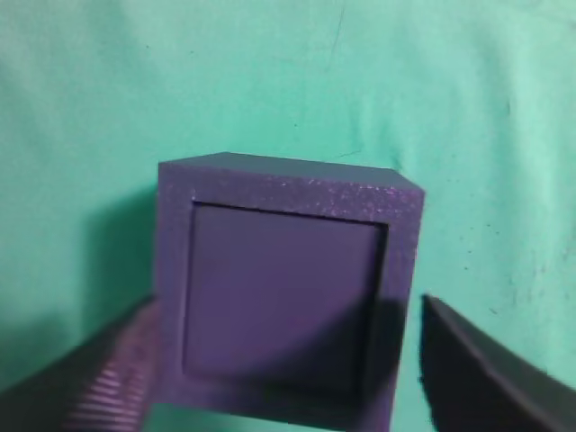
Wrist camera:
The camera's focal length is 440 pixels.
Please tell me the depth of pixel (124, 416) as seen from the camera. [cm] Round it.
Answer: 9 cm.
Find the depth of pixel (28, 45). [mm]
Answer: 225 mm.
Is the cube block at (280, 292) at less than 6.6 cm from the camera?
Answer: No.
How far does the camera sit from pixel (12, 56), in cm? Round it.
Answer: 23 cm.
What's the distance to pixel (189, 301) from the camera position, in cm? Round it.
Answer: 15 cm.
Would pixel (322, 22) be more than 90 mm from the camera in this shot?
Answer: Yes.
